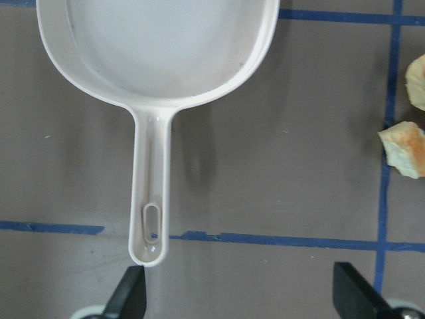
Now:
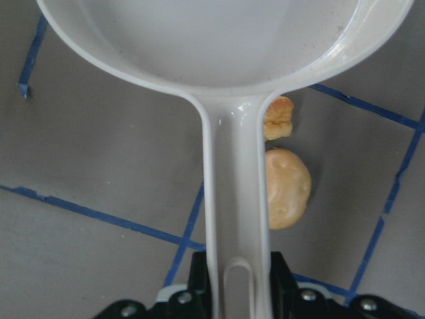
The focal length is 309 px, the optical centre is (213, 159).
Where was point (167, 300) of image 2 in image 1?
on the gripper
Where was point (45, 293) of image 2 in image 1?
out of view
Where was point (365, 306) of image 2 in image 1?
on the gripper
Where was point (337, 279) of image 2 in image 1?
out of view
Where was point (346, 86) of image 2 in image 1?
out of view
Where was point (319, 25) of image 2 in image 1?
out of view
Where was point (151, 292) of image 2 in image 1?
out of view
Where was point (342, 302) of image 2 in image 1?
out of view
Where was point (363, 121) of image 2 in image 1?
out of view
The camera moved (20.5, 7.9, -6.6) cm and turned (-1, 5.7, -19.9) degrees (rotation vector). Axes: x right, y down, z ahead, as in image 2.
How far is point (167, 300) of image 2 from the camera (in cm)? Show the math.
Same point in image 1: it moves with the camera, so can't triangulate
Depth by eye: about 11.7 cm
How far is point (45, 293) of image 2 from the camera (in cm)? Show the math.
Same point in image 1: out of view, so can't triangulate
Depth by eye: about 40.0 cm
